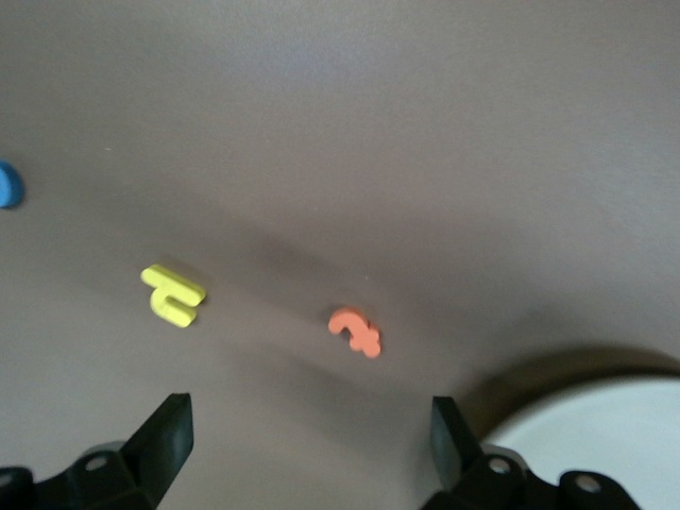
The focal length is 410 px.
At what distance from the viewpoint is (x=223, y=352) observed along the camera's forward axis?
0.775ft

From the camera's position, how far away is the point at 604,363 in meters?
0.219

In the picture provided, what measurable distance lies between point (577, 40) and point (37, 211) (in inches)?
10.97

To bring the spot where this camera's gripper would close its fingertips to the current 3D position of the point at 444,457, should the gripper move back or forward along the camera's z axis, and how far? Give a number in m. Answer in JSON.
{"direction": "back", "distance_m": 0.036}

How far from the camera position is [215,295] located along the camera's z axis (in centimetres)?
22.6

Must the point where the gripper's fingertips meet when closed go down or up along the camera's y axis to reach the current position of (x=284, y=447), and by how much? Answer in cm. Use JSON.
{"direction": "down", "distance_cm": 5.8}

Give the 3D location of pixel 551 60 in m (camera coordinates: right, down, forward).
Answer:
(0.092, -0.087, 0.180)

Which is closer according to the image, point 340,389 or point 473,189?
point 473,189

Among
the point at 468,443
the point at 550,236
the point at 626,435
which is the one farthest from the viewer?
the point at 626,435

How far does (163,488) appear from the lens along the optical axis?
125 millimetres

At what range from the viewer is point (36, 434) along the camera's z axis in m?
0.266

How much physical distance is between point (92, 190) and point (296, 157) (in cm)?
11.0

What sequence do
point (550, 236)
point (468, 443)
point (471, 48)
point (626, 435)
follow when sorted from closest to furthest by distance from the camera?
point (468, 443) < point (471, 48) < point (550, 236) < point (626, 435)

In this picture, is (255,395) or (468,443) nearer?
(468,443)

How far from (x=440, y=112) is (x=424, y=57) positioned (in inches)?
0.97

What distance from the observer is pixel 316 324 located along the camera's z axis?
0.742 ft

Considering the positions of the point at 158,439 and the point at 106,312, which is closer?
the point at 158,439

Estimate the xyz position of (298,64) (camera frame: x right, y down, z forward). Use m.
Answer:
(-0.021, -0.088, 0.188)

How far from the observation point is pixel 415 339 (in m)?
0.224

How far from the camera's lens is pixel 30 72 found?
0.651 ft

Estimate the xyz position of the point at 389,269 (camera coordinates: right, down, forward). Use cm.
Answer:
(2.4, 0.7, 21.4)

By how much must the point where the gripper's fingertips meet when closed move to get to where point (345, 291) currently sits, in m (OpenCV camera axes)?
(0.013, -0.041, 0.055)

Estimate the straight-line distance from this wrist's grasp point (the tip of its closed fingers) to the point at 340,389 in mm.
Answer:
76

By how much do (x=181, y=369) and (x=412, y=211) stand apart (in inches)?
6.38

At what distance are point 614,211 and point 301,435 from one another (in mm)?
210

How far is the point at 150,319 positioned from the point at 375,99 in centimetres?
17.1

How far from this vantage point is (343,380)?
23.5 centimetres
